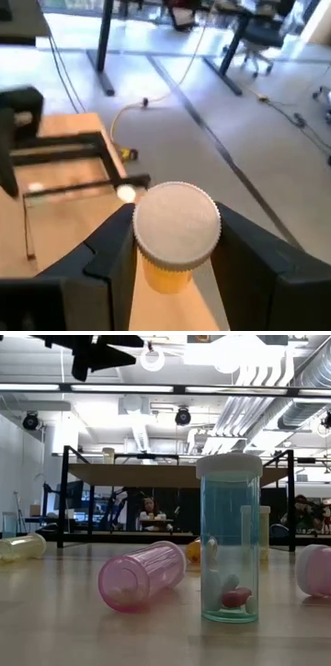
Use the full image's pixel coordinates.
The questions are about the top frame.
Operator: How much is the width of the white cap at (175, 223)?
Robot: around 2.5 cm
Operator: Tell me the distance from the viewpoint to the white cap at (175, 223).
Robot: around 8.7 cm
